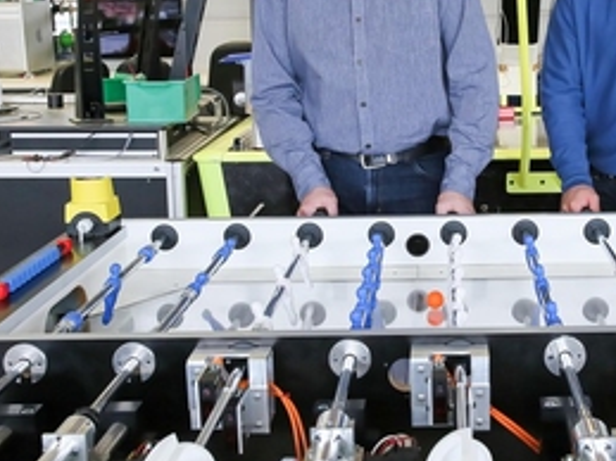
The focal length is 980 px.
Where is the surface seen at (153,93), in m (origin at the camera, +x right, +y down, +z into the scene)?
(-0.48, -0.43, 3.18)

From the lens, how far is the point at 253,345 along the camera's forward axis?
1.18 m

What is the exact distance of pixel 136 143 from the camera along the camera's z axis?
320cm

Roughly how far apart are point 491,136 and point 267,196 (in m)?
0.96

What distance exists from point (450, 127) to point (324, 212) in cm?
39

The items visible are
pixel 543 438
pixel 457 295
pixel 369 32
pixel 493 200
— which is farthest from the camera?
pixel 493 200

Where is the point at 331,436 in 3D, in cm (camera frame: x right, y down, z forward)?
(3, 21, 101)

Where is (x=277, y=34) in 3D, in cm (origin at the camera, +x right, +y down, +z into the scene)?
(-7, -44, 222)

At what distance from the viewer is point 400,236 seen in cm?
174

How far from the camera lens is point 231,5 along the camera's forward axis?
208 inches

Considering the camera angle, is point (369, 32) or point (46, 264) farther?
point (369, 32)

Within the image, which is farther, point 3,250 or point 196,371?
point 3,250

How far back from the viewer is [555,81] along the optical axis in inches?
91.3

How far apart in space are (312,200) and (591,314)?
0.67 m

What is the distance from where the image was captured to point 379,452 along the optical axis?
1.14 metres

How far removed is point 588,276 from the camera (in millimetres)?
1661

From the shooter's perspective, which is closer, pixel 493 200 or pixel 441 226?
pixel 441 226

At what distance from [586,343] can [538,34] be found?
3.61 meters

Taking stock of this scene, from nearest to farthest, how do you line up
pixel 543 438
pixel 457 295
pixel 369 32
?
pixel 543 438
pixel 457 295
pixel 369 32

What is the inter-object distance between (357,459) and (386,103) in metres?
1.25

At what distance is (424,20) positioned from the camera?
7.00 feet

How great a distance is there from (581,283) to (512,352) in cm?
56

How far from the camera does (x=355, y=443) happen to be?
111 cm
